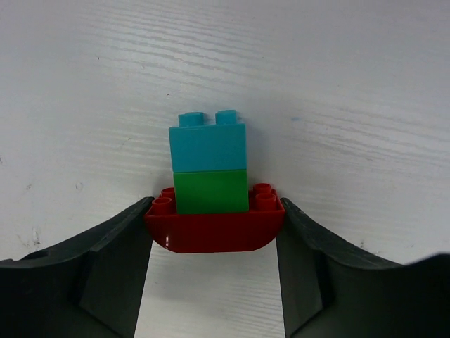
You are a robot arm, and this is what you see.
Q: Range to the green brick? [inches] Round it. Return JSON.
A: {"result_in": 5}
